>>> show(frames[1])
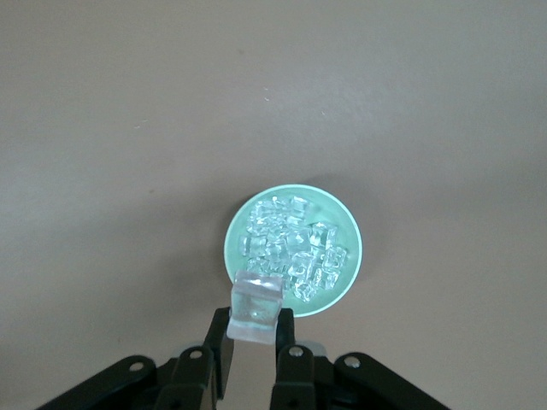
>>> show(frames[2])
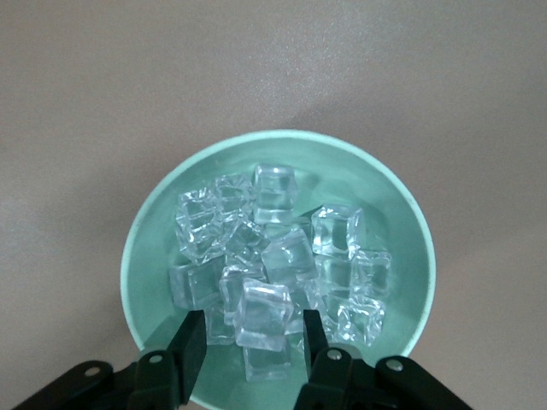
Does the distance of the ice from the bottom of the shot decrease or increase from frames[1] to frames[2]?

Increase

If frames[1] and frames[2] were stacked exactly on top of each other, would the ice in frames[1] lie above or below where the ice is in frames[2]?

Below

